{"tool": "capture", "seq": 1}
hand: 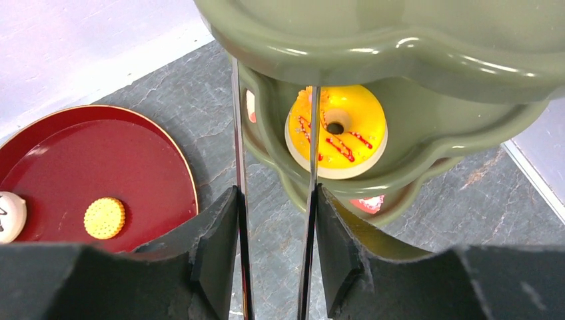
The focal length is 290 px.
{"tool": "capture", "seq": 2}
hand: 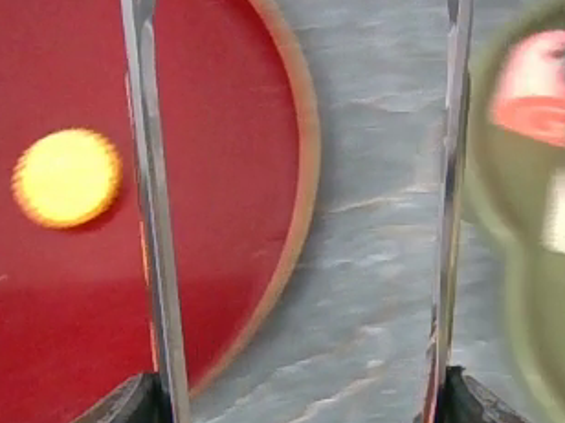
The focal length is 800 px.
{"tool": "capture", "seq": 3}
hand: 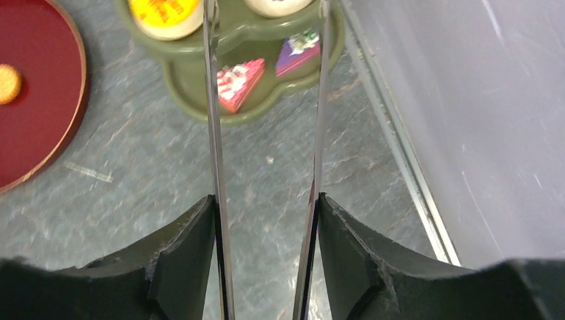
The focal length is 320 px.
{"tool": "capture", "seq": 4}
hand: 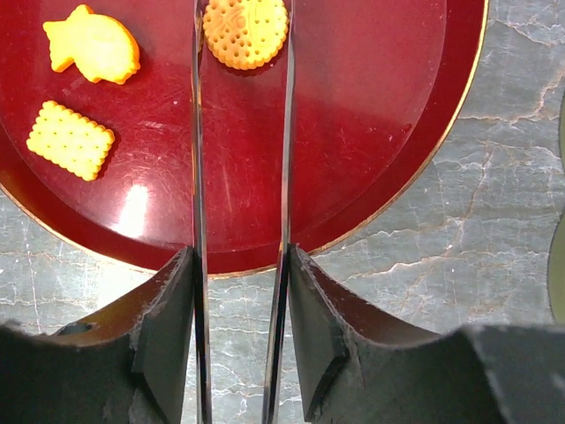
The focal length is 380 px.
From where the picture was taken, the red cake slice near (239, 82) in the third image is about 377 millimeters away.
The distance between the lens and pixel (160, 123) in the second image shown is 405 millimeters.
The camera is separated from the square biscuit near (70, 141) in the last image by 213 millimeters.
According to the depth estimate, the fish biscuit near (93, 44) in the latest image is 202 millimeters from the camera.
